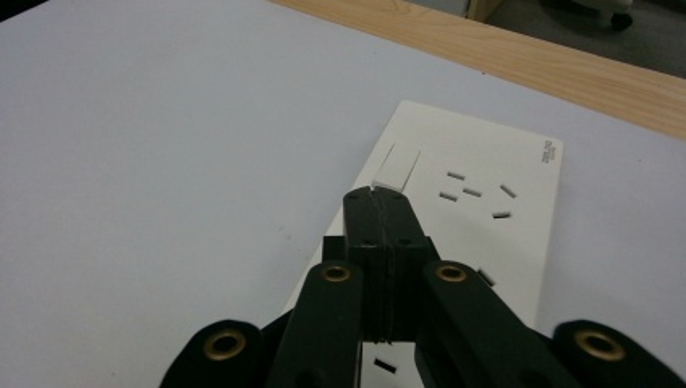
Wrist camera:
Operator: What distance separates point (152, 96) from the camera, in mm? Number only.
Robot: 250
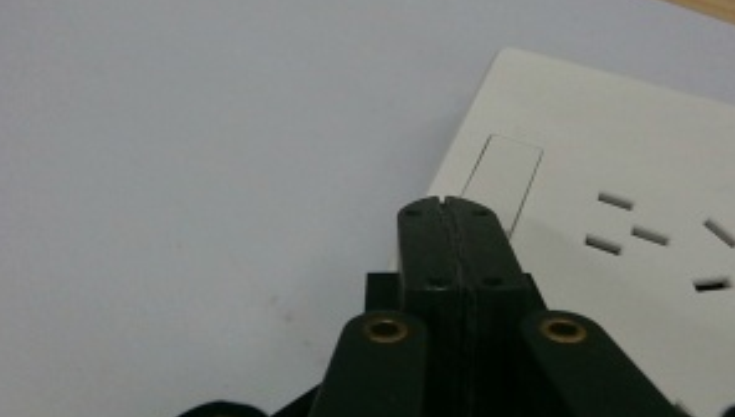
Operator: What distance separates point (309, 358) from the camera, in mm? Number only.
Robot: 135
